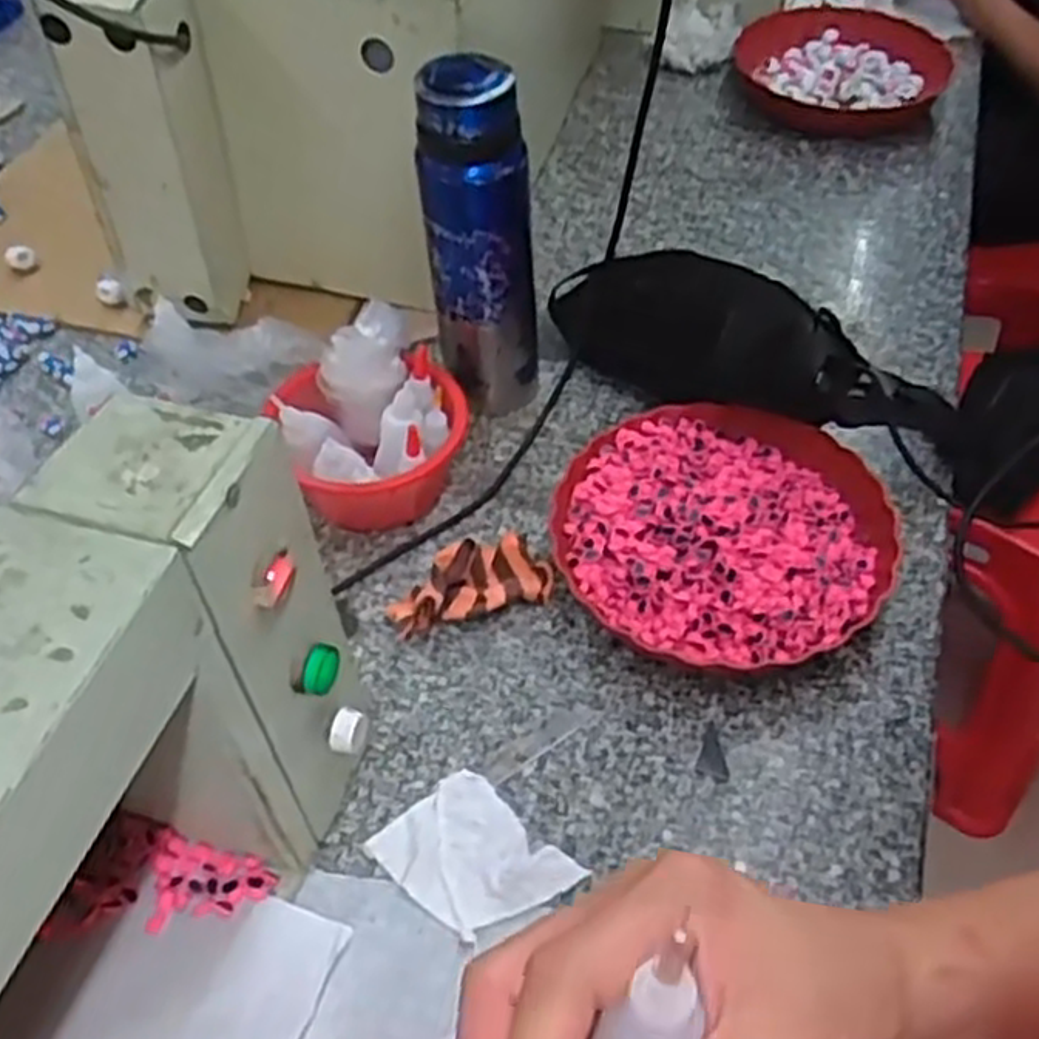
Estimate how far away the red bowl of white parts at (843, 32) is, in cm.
123.1
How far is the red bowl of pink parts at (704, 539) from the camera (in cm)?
78.4
